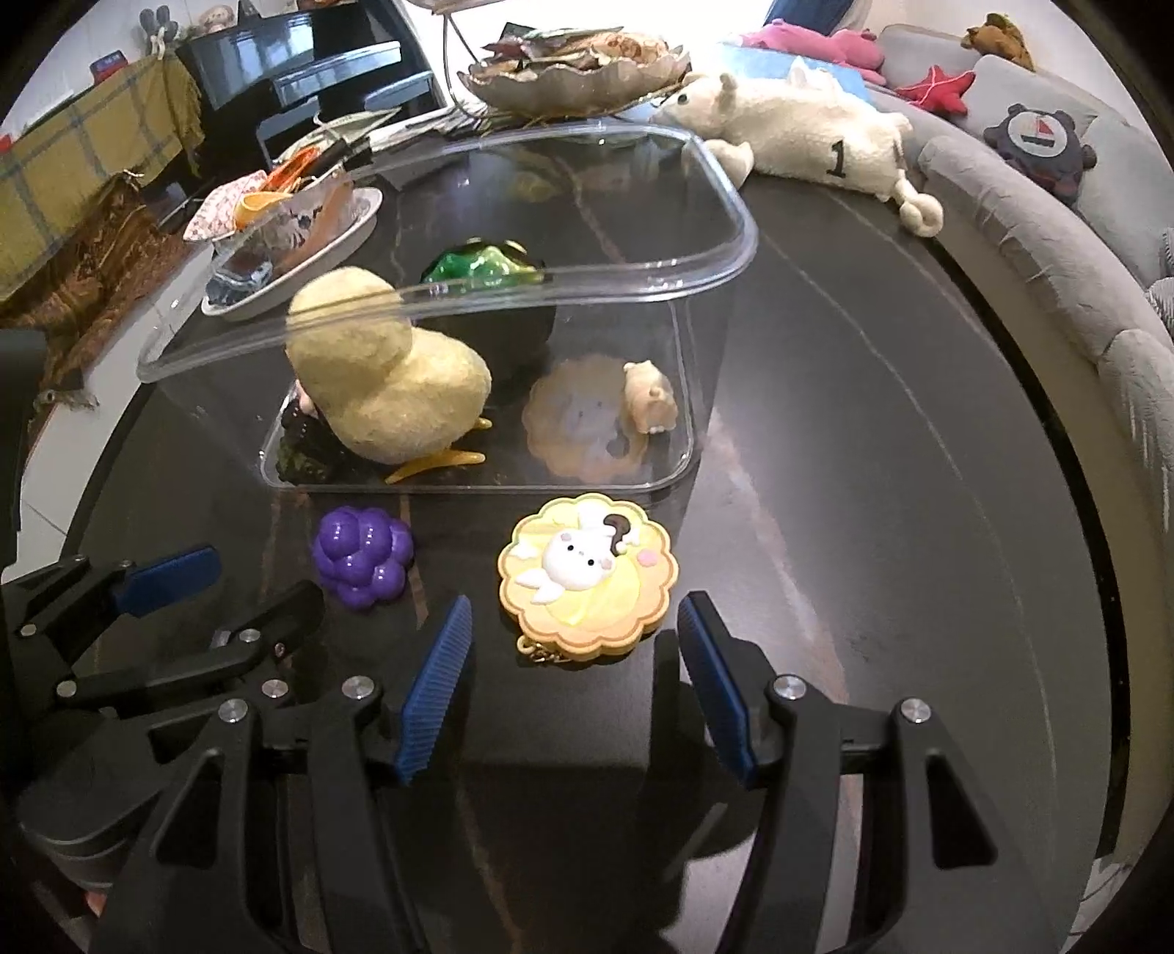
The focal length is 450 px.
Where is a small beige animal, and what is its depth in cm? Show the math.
Pixel: (650, 402)
Edge pixels: (625, 402), (672, 390)
Size in the image = √((672 - 625)² + (402 - 390)²) = 49 px
Actual size ≈ 1.4 cm
Distance from the camera = focal length · actual size / size in the image = 450 · 1.4 / 49 = 12.9 cm
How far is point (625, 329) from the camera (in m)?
0.101
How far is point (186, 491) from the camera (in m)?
0.204
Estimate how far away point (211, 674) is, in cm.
8.0
